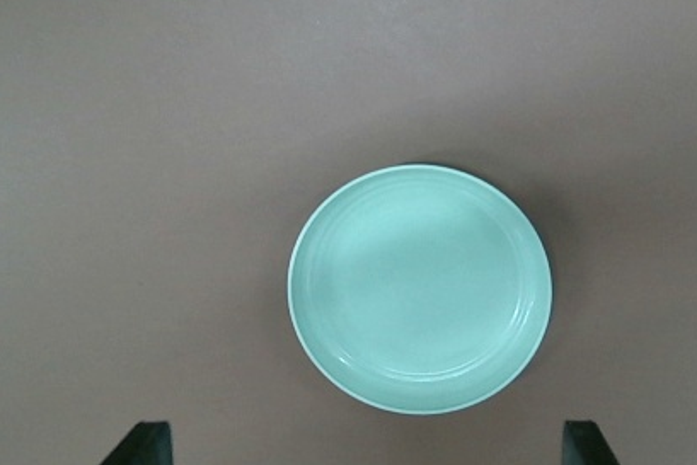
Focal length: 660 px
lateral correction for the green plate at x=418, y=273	0.015 m right
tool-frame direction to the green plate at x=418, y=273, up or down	down
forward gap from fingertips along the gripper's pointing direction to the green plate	0.341 m
